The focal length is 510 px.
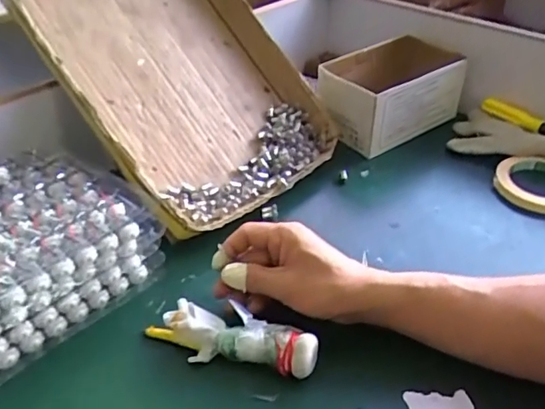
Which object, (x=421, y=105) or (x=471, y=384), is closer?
(x=471, y=384)

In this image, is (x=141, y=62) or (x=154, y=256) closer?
(x=154, y=256)

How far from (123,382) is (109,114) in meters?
0.297

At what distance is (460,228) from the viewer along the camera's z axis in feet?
1.929

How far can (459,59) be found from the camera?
718mm

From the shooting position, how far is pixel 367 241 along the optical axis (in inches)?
22.39

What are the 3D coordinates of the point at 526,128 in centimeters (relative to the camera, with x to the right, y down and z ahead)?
(34.5, -10.3, 69.8)

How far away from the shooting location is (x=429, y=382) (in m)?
0.432

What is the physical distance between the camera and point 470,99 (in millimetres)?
784

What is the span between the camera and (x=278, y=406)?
16.19 inches

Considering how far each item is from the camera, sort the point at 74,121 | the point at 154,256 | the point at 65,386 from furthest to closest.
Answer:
the point at 74,121
the point at 154,256
the point at 65,386

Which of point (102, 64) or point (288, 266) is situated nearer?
point (288, 266)

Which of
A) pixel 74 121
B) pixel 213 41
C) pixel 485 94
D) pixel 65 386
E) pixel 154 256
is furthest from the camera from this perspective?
pixel 485 94

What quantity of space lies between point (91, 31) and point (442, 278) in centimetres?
46.8

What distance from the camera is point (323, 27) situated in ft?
2.894

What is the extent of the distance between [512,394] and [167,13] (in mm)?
596

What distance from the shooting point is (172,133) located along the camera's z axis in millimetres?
611

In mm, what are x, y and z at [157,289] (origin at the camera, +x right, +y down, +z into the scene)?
(-113, 84, 504)

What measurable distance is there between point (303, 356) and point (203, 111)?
0.352 m

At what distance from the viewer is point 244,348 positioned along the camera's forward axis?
432 millimetres

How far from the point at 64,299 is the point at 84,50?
28.8 centimetres

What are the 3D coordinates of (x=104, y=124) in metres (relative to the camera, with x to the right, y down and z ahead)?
(-0.181, -0.086, 0.552)

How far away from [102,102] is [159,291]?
22.8 cm
